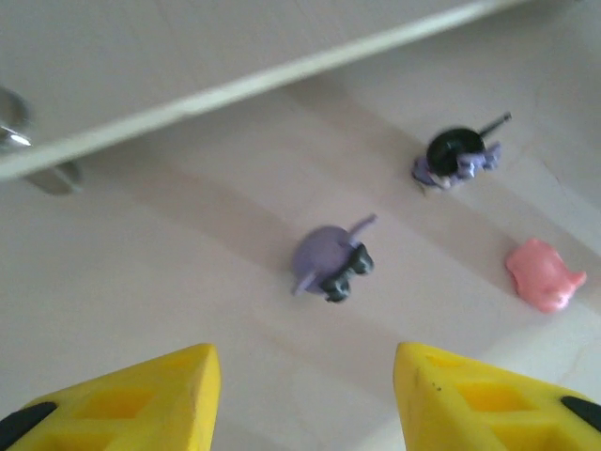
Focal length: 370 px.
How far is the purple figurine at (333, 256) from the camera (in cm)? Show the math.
True size ≈ 4.0 cm
Opposite edges: (293, 254), (372, 259)
Size in the image = sqrt((372 - 293)^2 + (259 - 254)^2) = 79 px
Distance = focal length * true size / size in the image = 370 * 4.0 / 79 = 18.7 cm
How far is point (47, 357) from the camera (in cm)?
19.0
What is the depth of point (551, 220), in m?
0.271
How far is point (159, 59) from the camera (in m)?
0.174
